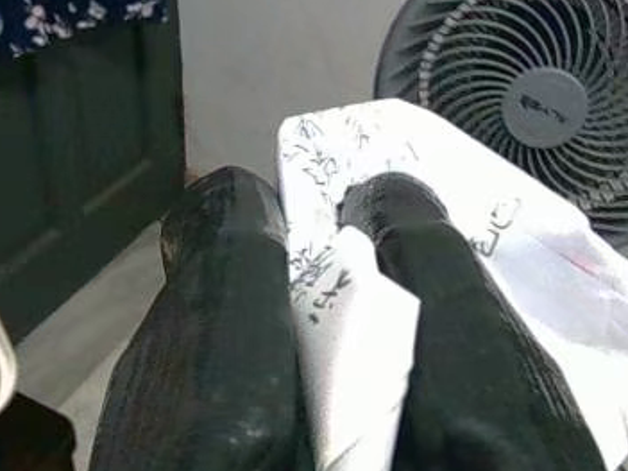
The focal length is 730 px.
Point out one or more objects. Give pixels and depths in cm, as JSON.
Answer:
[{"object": "crumpled white paper", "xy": [541, 287], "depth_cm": 10.5}]

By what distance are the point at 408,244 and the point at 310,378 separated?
0.02 metres

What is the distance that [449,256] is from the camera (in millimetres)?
72

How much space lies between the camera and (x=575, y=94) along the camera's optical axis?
0.55 m

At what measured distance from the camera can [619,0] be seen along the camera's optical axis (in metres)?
0.54

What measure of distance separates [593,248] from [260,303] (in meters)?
0.06

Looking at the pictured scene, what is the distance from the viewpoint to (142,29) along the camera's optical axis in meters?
1.37

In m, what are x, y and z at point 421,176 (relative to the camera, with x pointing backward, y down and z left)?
(-0.109, -0.009, -0.016)

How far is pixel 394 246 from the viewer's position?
0.08 m

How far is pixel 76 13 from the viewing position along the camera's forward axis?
113.4 centimetres

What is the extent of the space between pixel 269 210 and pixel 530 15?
1.720ft

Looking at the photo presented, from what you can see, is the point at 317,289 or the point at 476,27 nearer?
the point at 317,289

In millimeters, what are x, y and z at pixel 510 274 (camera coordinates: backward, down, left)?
(-106, 5, -28)

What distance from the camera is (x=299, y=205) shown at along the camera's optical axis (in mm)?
98

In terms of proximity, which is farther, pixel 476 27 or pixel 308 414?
pixel 476 27

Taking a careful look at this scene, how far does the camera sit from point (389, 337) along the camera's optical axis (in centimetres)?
6.5
